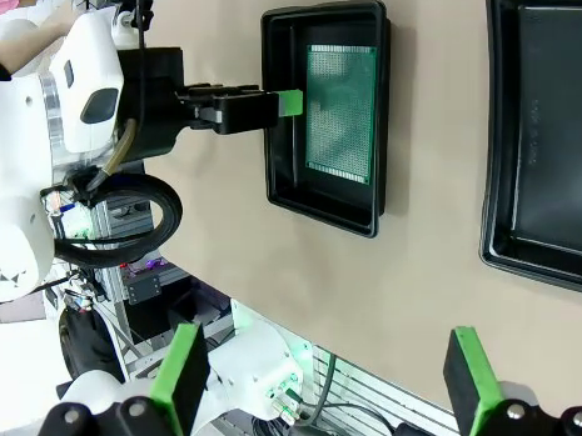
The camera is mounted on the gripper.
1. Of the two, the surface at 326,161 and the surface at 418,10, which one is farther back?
The surface at 326,161.
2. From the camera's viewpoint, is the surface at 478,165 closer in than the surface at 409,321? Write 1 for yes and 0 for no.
1
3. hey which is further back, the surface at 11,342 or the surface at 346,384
The surface at 11,342.
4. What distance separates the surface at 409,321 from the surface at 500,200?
6.6 in.
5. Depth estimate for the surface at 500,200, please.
10.7 in.
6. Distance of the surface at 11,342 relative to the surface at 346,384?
102.7 in.
